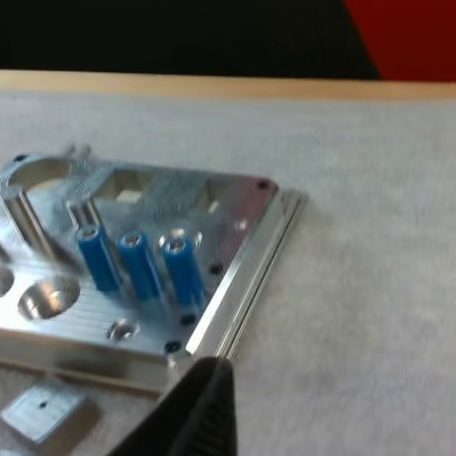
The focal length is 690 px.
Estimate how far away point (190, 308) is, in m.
0.448
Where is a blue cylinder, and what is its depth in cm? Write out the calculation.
Position in the image: (92, 237)
Opposite edges: (87, 226), (109, 291)
Size in pixels = √((109 - 87)² + (291 - 226)²) = 69 px
Actual size ≈ 4.8 cm
Depth = focal length · actual size / size in pixels = 690 · 4.8 / 69 = 48.0 cm
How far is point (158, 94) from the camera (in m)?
0.794
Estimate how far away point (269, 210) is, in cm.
52.6
